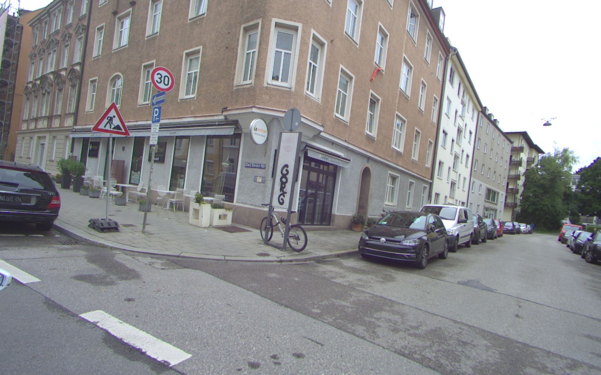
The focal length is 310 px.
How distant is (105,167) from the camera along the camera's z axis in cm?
1857

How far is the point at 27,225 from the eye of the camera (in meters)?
7.51

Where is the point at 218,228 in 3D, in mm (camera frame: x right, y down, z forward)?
(-2610, 980, 9649)

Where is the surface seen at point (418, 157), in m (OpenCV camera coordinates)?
(8.33, -2.69, 22.17)

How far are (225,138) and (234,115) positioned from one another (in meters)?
2.11

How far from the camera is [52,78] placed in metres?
24.5

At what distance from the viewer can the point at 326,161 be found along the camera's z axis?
40.5 ft

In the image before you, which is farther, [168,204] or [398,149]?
[398,149]

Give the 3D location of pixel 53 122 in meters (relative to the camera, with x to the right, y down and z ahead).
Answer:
(-19.08, -5.40, 23.75)

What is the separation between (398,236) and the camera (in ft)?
26.0

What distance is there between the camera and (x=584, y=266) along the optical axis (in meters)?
12.9

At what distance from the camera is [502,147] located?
49.0 metres

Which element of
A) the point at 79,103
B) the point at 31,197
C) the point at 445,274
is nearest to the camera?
the point at 31,197

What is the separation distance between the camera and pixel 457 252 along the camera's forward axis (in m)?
12.1

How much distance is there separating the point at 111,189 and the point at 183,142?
3.61 metres

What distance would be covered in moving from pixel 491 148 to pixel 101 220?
4921 cm

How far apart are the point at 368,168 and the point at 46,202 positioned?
1329cm

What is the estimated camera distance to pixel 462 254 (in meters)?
11.6

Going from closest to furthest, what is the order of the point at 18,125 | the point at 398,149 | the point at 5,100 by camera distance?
the point at 398,149, the point at 18,125, the point at 5,100

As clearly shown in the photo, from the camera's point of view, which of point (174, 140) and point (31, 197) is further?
point (174, 140)

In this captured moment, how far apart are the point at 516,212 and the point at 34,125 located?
3179 inches

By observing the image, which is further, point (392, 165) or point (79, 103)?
point (79, 103)

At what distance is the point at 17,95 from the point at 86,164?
22.0 m
